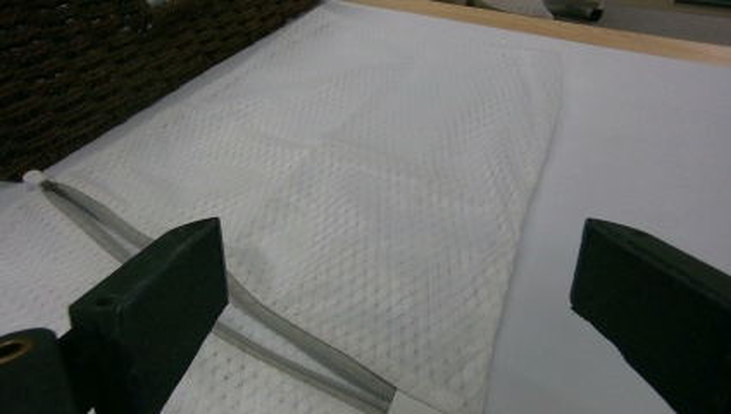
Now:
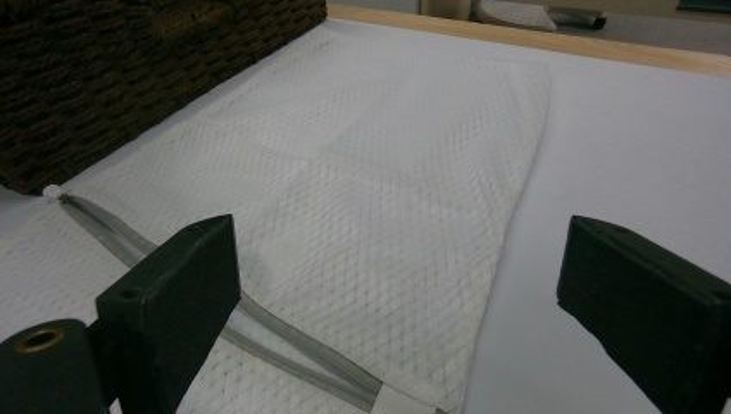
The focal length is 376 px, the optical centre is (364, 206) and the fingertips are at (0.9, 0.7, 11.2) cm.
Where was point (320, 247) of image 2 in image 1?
[325, 241]
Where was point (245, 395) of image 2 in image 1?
[248, 402]
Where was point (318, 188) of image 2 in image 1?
[321, 178]
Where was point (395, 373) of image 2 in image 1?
[410, 378]
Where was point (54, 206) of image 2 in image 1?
[36, 193]
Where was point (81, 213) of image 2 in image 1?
[66, 201]
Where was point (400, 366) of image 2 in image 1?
[415, 371]
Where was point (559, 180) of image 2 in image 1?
[574, 172]
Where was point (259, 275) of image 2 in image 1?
[260, 270]
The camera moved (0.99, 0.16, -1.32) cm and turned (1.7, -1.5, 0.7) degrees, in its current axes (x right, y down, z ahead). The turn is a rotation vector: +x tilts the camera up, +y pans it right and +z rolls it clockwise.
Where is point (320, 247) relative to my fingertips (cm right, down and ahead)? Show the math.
In image 1: (325, 241)
Lens distortion: small
Corrected for the turn = (325, 241) rotated by (-1.7, 1.5, -0.7) degrees = (335, 253)
Disparity in x = 335 - 320 = 15 px
Pixels from centre = 335 - 364 = -29 px
Depth = (focal length · move right - pixels from centre · move ahead) / disparity = (376 · 0.99 - (-29) · (-1.32)) / 15 = (372.24 - 38.28) / 15 = 333.96 / 15 = 22.3 cm
Right of the camera = (x - centre x) · depth / focal length = (320 - 364) · 22.3 / 376 = -2.6 cm
Down from the camera = (y - centre y) · depth / focal length = (247 - 206) · 22.3 / 376 = 2.4 cm
From the fingertips = (right, down, depth) - fingertips = (-2.6, 2.4, 22.3) - (0.9, 0.7, 11.2) = (-3.5, 1.7, 11.1) cm
If I closed now, would that point be between the fingertips? no
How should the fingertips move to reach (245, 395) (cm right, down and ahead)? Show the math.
In image 1: (248, 402)
Lens distortion: small
Corrected for the turn = (248, 402) rotated by (-1.7, 1.5, -0.7) degrees = (259, 416)
Disparity in y = 416 - 395 = 21 px
Pixels from centre = 416 - 206 = 210 px
Depth = (focal length · move down - pixels from centre · move ahead) / disparity = (376 · 0.16 - 210 · (-1.32)) / 21 = (60.16 - (-277.2)) / 21 = 337.36 / 21 = 16.1 cm
Right of the camera = (x - centre x) · depth / focal length = (245 - 364) · 16.1 / 376 = -5.1 cm
Down from the camera = (y - centre y) · depth / focal length = (395 - 206) · 16.1 / 376 = 8.1 cm
From the fingertips = (right, down, depth) - fingertips = (-5.1, 8.1, 16.1) - (0.9, 0.7, 11.2) = (-6.0, 7.4, 4.9) cm
If I closed now, would that point be between the fingertips? no
